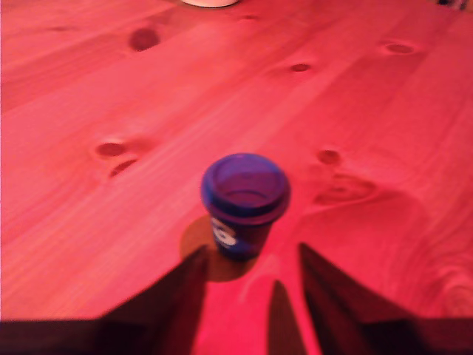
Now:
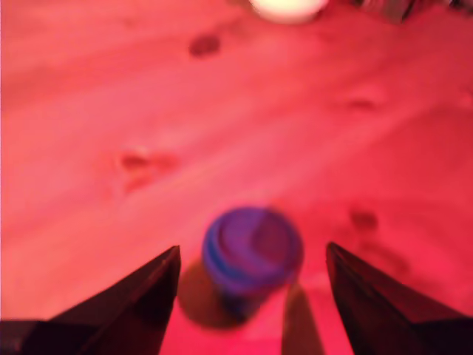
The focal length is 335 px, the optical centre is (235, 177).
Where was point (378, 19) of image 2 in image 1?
out of view
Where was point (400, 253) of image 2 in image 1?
[364, 176]
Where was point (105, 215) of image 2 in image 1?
[96, 201]
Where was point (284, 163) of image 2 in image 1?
[248, 126]
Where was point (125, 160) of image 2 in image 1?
[100, 151]
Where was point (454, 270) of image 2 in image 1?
[409, 179]
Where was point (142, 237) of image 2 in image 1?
[138, 211]
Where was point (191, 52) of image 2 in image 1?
[132, 47]
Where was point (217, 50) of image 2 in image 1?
[157, 42]
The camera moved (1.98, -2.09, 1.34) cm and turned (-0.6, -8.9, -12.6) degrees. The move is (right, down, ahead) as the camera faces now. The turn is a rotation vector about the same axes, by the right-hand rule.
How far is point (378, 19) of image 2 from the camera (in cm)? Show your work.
Same point in image 1: out of view, so can't triangulate
Depth by eye ≈ 34.8 cm
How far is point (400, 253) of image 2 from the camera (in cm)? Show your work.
Same point in image 1: (364, 176)
Lens distortion: small
With the camera's turn undone = (364, 176) rotated by (0.6, 8.9, 12.6) degrees = (425, 209)
Disparity in y = 209 - 253 = -44 px
Pixels from centre = 209 - 177 = 32 px
Depth = (focal length * move down - pixels from centre * move ahead) / disparity = (335 * (-2.09) - 32 * 1.34) / (-44) = (-700.15 - 42.88) / (-44) = -743.03 / (-44) = 16.9 cm
